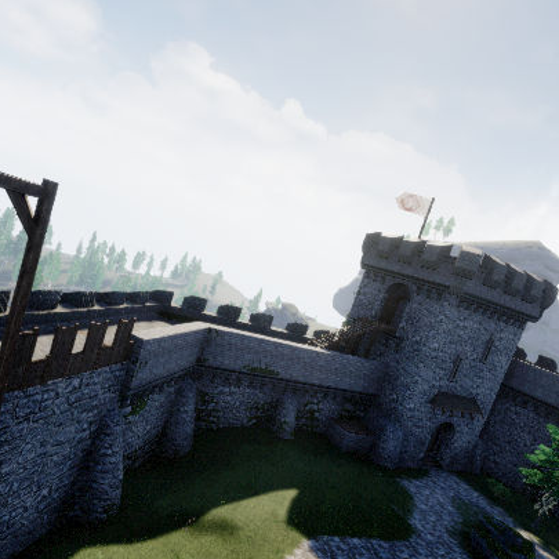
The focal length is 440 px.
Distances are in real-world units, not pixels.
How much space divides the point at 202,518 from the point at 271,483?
209 inches

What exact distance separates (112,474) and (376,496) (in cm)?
1656

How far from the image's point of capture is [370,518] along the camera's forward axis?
24680 mm

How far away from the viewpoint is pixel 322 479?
27475 mm

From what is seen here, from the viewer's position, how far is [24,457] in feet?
49.3

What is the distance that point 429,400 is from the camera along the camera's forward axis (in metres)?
35.4

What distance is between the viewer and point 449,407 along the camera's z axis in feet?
117

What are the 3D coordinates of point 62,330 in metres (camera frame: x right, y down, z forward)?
(-7.78, 1.88, 14.95)

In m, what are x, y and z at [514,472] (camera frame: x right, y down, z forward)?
(20.61, 17.41, 40.90)

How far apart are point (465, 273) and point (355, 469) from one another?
1593 centimetres

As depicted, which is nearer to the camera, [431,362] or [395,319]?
[431,362]

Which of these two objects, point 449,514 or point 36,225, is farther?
point 449,514

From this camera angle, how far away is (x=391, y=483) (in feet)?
99.9

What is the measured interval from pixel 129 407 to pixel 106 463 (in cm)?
310

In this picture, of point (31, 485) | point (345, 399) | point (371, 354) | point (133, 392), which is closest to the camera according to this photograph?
point (31, 485)

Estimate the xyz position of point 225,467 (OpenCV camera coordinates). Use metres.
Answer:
(-3.37, 11.69, 26.36)

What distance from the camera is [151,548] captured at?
734 inches

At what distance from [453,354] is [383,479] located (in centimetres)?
1122

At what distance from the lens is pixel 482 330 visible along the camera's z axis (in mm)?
36614

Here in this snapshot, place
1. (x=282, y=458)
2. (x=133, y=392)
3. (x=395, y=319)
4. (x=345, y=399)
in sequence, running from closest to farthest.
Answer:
1. (x=133, y=392)
2. (x=282, y=458)
3. (x=345, y=399)
4. (x=395, y=319)

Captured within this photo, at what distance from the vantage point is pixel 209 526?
2055cm

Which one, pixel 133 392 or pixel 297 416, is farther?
pixel 297 416

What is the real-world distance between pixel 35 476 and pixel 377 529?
58.1ft
